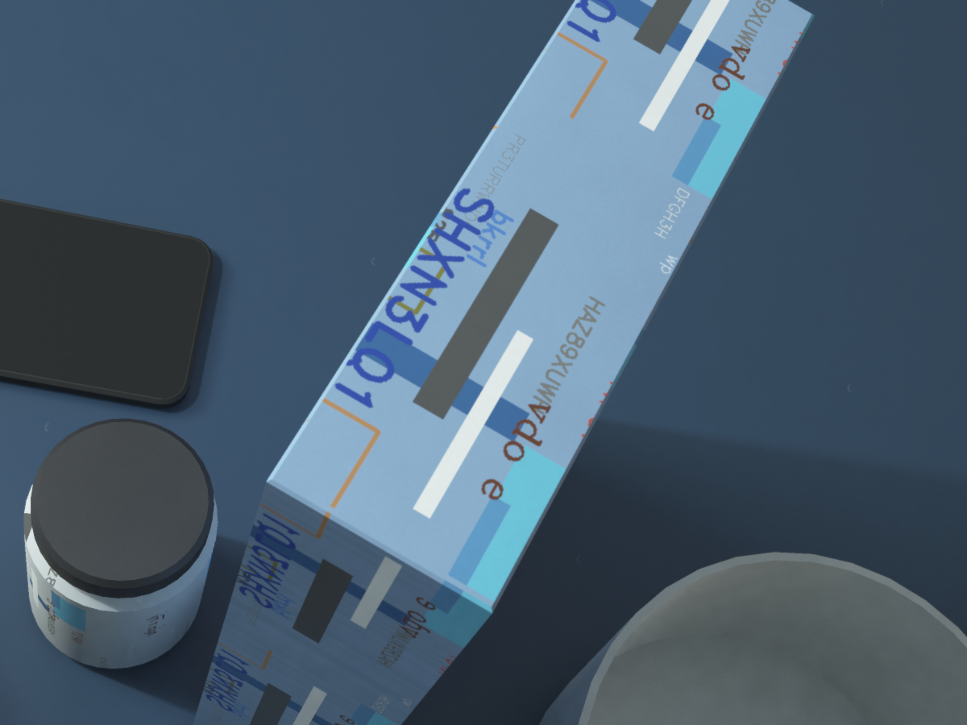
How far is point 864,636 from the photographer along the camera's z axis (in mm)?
636

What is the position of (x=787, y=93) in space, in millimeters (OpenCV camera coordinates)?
(146, -129, 802)

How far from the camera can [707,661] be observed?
0.670 metres

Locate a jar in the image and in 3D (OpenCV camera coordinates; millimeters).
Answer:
(118, 542), at (-117, 58, 536)

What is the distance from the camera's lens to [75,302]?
0.668 meters

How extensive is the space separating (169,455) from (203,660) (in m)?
0.113

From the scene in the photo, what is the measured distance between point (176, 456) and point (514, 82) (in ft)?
0.960

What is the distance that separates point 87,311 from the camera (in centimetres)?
66.8

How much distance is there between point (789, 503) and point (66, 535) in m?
0.317

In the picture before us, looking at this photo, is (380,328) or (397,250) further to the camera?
(397,250)

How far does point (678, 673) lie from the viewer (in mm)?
665

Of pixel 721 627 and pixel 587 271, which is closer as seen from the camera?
pixel 587 271

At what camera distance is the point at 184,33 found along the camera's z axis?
741mm

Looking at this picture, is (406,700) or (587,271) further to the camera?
(406,700)

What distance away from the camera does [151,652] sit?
60.8cm

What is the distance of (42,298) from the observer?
666 millimetres

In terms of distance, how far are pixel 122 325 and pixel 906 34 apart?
1.373 ft

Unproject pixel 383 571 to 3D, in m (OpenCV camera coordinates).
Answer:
(-0.021, 0.043, 0.348)
